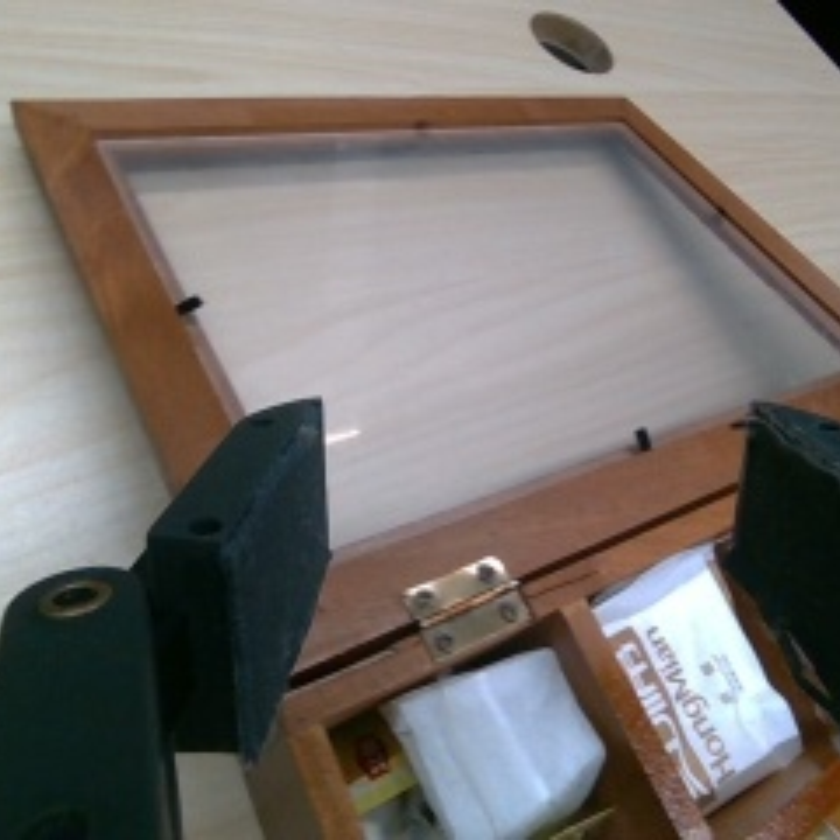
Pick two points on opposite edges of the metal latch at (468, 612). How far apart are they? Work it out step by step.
Physical span ≈ 1.6 cm
Opposite edges: (452, 571), (482, 645)
Span in pixels = √((482 - 452)² + (645 - 571)²) = 80 px
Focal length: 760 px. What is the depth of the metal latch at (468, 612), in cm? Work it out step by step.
Depth = focal length · physical span / span in pixels = 760 · 1.6 / 80 = 15.2 cm
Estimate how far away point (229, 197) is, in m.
0.25
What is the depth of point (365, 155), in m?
0.29
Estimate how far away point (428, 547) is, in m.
0.16
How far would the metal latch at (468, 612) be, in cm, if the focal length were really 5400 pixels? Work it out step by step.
Depth = focal length · physical span / span in pixels = 5400 · 1.6 / 80 = 108.0 cm
